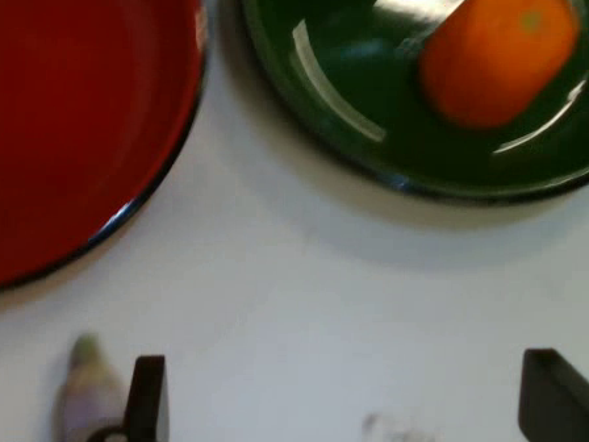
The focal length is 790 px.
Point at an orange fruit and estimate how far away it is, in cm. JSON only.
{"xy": [494, 46], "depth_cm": 37.2}
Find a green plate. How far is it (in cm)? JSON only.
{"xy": [324, 69], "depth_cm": 40.8}
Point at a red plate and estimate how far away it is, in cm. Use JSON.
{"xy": [8, 119], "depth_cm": 38.7}
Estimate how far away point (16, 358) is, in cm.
35.7
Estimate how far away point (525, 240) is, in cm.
38.9
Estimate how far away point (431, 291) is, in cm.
37.8
